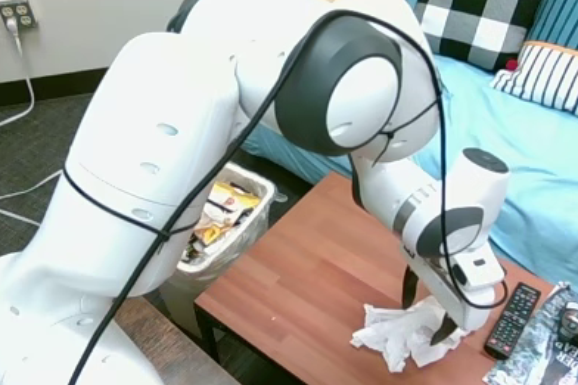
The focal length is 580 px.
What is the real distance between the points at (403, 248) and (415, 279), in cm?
5.6
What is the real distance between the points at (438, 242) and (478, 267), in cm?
12.5
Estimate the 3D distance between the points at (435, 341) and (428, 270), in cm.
12.2
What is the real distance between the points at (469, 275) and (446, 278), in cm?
7.2
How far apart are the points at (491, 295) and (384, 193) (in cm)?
22.8
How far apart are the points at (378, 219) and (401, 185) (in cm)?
6.4
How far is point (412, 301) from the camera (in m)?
1.01
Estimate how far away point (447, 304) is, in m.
0.89
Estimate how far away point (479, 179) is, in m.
0.76
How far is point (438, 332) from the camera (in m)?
0.94
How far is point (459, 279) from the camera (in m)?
0.83
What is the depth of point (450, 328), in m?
0.92
